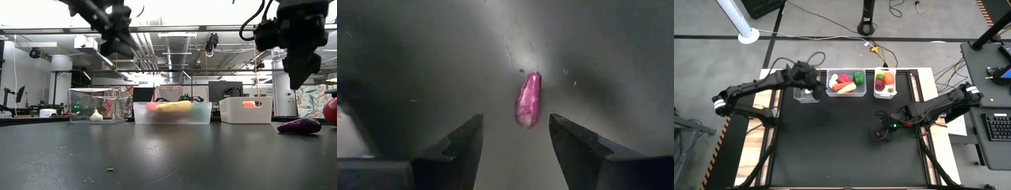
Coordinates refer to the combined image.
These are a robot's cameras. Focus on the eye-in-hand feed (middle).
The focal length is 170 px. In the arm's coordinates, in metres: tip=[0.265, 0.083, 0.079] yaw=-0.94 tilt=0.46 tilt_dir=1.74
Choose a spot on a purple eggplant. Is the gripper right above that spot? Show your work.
Purple eggplant: pixel (527, 99)
Where the gripper would land: (545, 101)
Offset right in the picture ≈ -0.013 m
Offset up in the picture ≈ 0.004 m
Picture right, in the arm's axes = (cos(yaw), sin(yaw)) = (cos(-0.94), sin(-0.94)) = (0.590, -0.808)
Picture up, in the arm's axes = (-sin(yaw), cos(yaw)) = (0.808, 0.590)
Move = offset right × picture right + offset up × picture up = -0.013 × (0.590, -0.808) + 0.004 × (0.808, 0.590) = (-0.004, 0.013) m
Target = tip + move = (0.265, 0.083) + (-0.004, 0.013) = (0.261, 0.096) m
Distance to move = √((-0.004)² + 0.013²) = 0.014 m
Lined up (within 0.02 m)? 0.014 < 0.02, so yes
